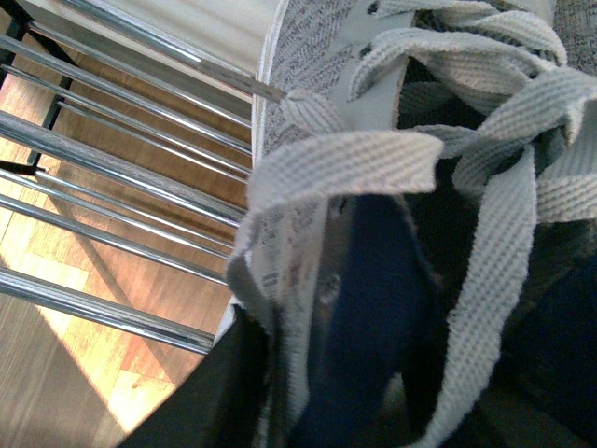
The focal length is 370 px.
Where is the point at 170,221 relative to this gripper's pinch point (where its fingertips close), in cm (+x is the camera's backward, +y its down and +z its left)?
(-53.5, -3.4, 22.7)

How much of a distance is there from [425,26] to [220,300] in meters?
0.631

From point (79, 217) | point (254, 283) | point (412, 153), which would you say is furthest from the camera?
point (79, 217)

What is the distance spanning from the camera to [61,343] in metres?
0.609

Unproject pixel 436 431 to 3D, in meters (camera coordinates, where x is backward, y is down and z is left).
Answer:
(-0.064, 0.035, -0.024)

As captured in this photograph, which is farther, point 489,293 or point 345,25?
point 345,25

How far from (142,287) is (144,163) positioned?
0.209 m

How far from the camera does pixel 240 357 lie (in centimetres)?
7.3

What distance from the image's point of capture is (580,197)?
0.064 m

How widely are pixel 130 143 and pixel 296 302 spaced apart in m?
0.618

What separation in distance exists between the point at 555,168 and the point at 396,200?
0.030 meters

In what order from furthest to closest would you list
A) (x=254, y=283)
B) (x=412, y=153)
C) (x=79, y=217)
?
(x=79, y=217) → (x=254, y=283) → (x=412, y=153)

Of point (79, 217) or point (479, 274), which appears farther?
point (79, 217)

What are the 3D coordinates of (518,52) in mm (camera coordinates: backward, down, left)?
(-76, -36, -45)

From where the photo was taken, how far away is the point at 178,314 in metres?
0.651

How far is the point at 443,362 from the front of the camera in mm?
68

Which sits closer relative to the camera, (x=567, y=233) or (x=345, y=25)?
(x=567, y=233)

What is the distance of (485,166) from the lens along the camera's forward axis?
7.3 cm

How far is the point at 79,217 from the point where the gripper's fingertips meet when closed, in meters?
0.628

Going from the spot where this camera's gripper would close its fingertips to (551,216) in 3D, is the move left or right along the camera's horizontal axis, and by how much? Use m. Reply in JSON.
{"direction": "right", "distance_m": 0.036}

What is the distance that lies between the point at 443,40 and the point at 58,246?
68.5cm

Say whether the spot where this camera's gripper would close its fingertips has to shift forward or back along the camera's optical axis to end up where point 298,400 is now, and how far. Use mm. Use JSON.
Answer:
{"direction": "back", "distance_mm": 33}

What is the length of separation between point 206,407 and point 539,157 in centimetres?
7.4

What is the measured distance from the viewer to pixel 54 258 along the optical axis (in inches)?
23.86

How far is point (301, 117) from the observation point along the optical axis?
8.2 cm

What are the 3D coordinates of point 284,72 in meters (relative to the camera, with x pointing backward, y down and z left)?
(-0.111, -0.047, 0.004)

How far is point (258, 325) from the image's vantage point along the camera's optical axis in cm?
8.1
